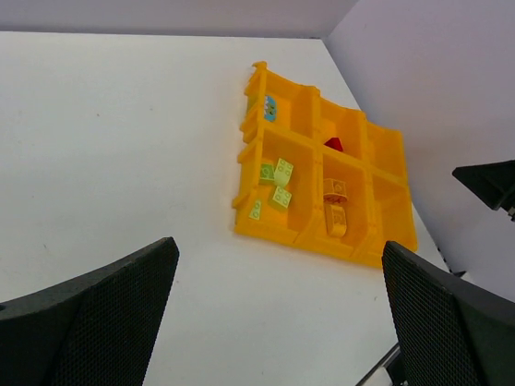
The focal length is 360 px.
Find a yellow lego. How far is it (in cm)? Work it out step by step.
Pixel: (335, 189)
Edge pixels: (335, 179), (335, 203)
Span in pixels = 203 − 179 = 24 px
True span ≈ 4.7 cm
Depth = focal length × true span ÷ span in pixels = 360 × 4.7 ÷ 24 = 70.5 cm
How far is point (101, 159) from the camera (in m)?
0.506
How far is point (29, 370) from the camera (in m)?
0.067
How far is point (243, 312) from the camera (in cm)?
53.8
